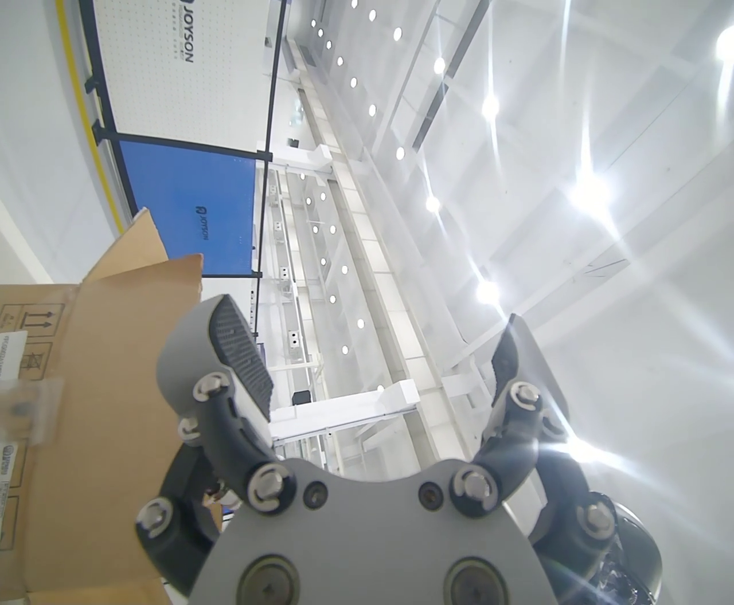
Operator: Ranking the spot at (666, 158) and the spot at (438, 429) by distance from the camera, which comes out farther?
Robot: The spot at (438, 429).
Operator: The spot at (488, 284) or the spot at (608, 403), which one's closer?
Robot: The spot at (608, 403).
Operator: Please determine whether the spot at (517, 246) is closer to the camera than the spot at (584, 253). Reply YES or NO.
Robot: NO.
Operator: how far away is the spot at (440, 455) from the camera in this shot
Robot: 605 cm.
